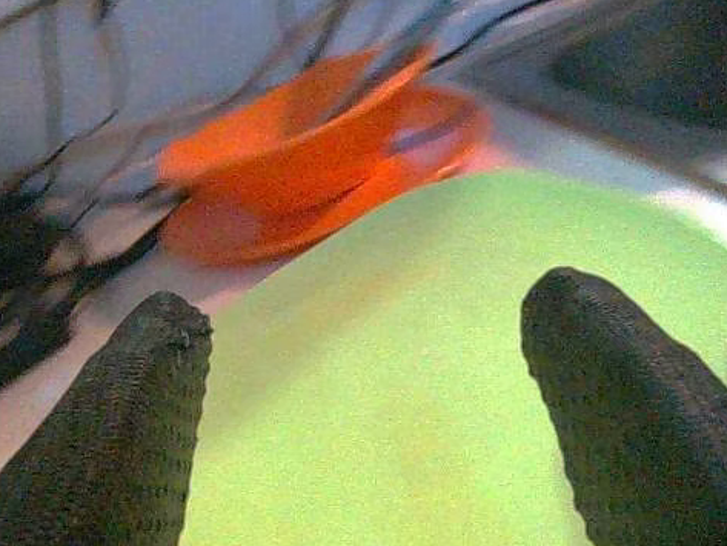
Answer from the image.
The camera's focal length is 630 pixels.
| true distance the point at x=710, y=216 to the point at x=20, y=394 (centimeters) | 37.4 |
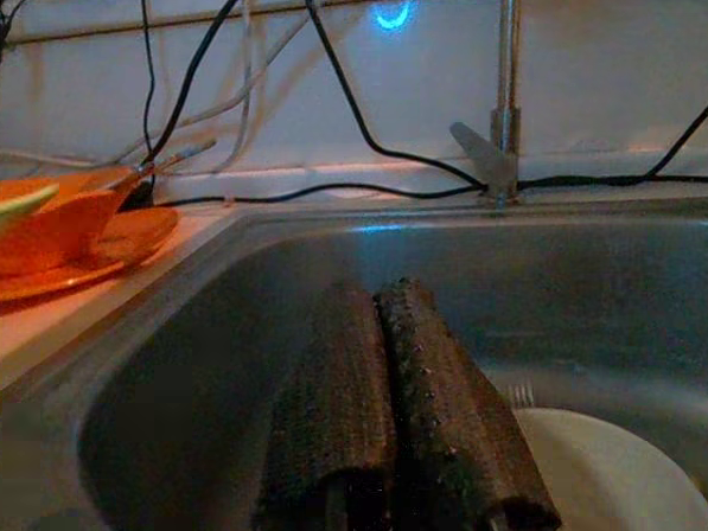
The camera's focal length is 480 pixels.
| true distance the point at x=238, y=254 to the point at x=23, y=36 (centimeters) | 38.9 |
